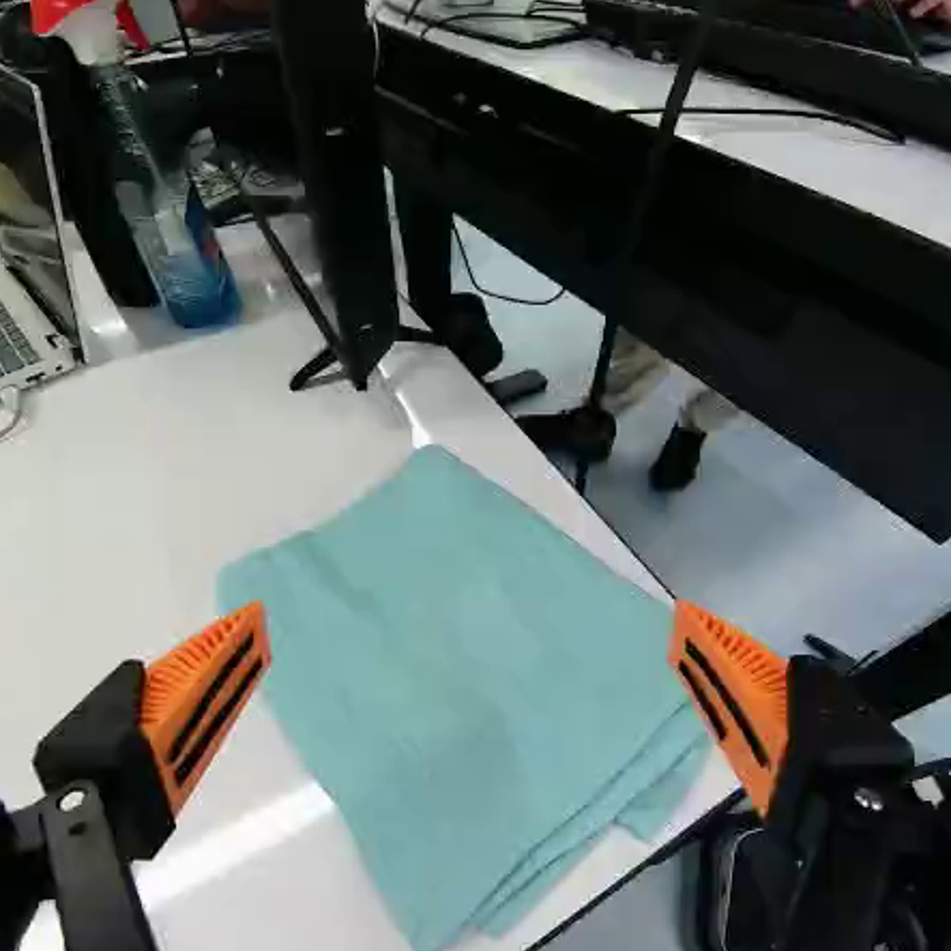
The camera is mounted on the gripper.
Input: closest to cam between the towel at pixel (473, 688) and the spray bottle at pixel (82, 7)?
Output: the towel
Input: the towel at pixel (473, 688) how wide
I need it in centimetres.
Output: 21.2 cm
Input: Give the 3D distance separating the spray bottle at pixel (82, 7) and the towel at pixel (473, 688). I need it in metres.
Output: 0.548 m
